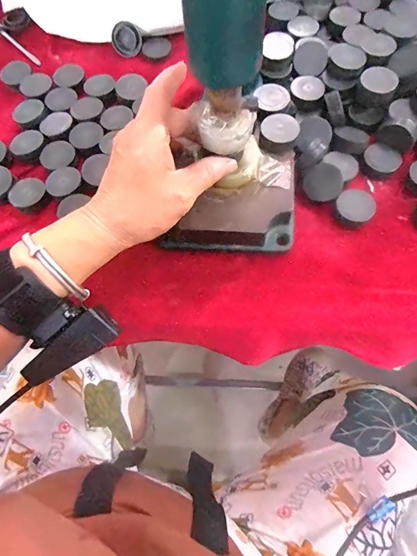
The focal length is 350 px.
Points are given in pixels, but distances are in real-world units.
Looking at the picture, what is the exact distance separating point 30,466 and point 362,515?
1.089 feet

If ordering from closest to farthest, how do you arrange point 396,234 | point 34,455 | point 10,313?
1. point 10,313
2. point 396,234
3. point 34,455

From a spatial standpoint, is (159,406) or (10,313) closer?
(10,313)

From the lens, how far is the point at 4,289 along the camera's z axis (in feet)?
0.728

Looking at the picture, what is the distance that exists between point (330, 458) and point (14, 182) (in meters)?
0.417

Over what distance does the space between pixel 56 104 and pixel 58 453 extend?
14.52 inches

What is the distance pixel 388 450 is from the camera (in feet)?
1.174

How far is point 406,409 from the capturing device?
0.385 meters

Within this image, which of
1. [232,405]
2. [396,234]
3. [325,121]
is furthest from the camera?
[232,405]

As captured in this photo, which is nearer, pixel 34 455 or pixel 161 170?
pixel 161 170

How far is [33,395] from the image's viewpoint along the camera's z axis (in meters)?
0.394

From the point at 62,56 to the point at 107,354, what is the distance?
0.362 meters

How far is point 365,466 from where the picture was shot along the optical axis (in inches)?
13.94

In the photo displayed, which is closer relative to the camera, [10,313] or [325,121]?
[10,313]

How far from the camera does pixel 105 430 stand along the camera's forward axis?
421mm

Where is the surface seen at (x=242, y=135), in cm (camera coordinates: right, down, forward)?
(2.5, -10.2, 25.3)

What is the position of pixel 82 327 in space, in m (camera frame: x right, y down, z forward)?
(-0.091, 0.036, 0.255)

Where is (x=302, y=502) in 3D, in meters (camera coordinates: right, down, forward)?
(0.095, 0.227, 0.357)

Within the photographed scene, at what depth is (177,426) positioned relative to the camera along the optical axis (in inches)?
41.46

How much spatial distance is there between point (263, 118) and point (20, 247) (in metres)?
0.221

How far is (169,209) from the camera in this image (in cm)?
25.1

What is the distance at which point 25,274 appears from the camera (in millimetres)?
226

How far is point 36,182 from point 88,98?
111mm
